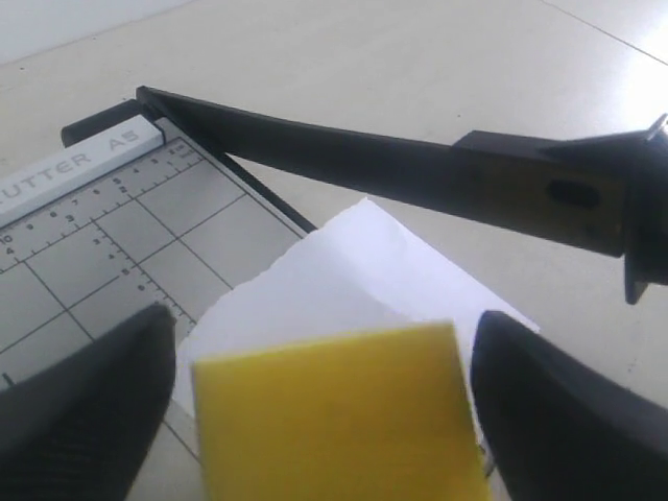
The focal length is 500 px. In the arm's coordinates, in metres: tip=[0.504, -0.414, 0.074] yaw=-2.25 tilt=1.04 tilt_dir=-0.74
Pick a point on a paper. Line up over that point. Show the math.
Paper: pixel (360, 273)
Going straight down, the gripper lands at: (320, 360)
Gap right in the image: about 0.024 m
Gap up in the image: about 0.067 m
Image right, in the arm's axes = (cos(yaw), sin(yaw)) = (cos(-2.25), sin(-2.25)) = (-0.628, -0.778)
Image up, in the arm's axes = (-sin(yaw), cos(yaw)) = (0.778, -0.628)
Move = gap right * image right + gap up * image up = 0.024 * (-0.628, -0.778) + 0.067 * (0.778, -0.628) = (0.037, -0.061) m
Goal = tip + move = (0.504, -0.414) + (0.037, -0.061) = (0.541, -0.475) m
Length of the move = sqrt(0.037^2 + (-0.061)^2) = 0.071 m
Lined up before the move (within 0.02 m)? 0.071 >= 0.02, so no
